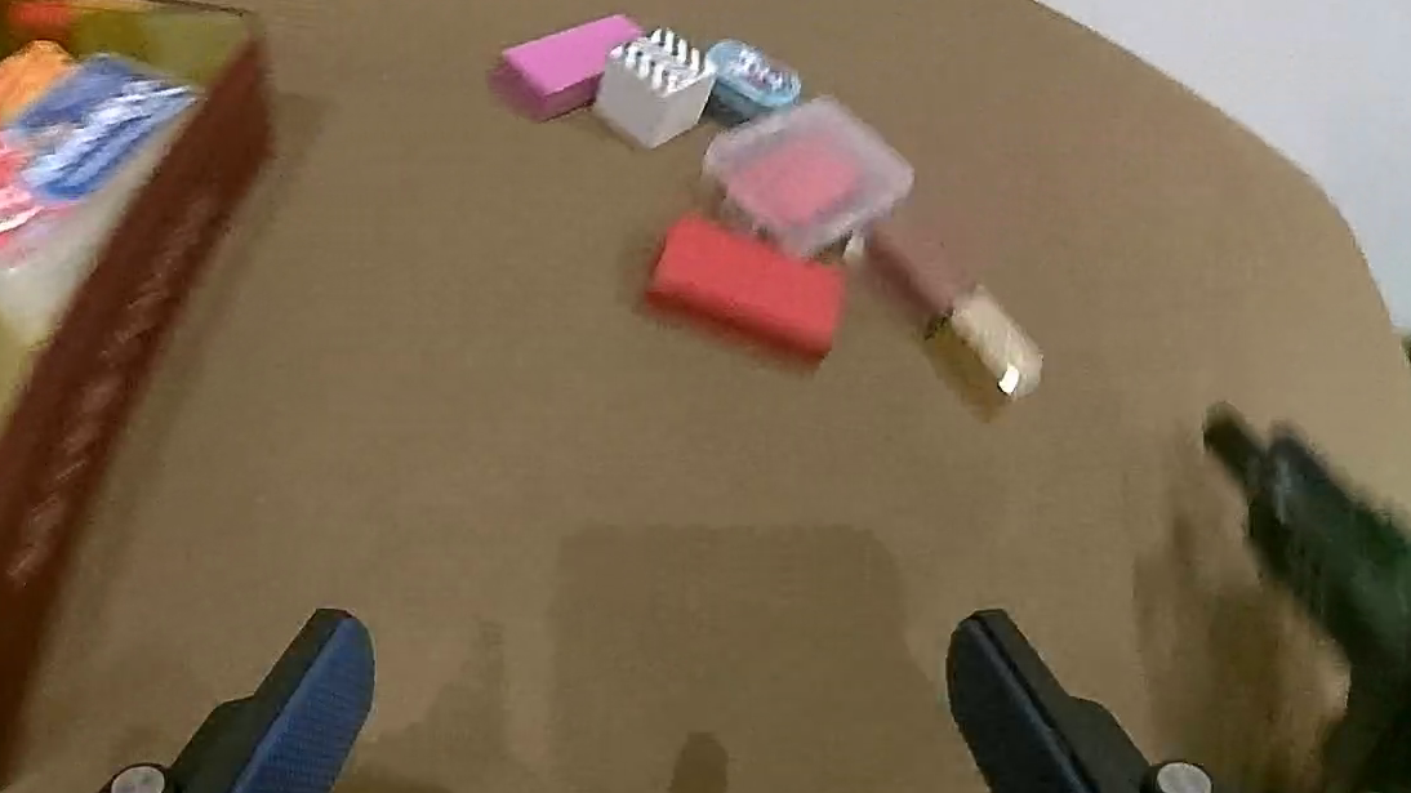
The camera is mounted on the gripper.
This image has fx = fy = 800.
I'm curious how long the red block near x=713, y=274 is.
About 5.9 centimetres
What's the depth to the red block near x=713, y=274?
About 24.2 centimetres
